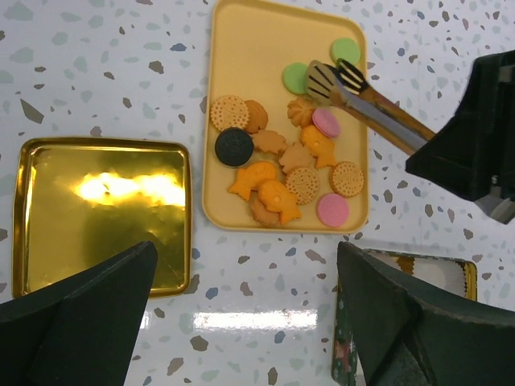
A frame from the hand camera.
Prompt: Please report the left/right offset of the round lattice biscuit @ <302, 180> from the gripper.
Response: Close to 60 mm right.

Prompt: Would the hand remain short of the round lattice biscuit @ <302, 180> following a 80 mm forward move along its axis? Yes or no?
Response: yes

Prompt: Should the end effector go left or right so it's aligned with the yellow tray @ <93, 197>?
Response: Left for the yellow tray @ <93, 197>.

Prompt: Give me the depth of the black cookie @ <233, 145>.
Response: Roughly 371 mm from the viewpoint.

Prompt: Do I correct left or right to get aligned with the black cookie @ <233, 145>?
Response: Left, I think.

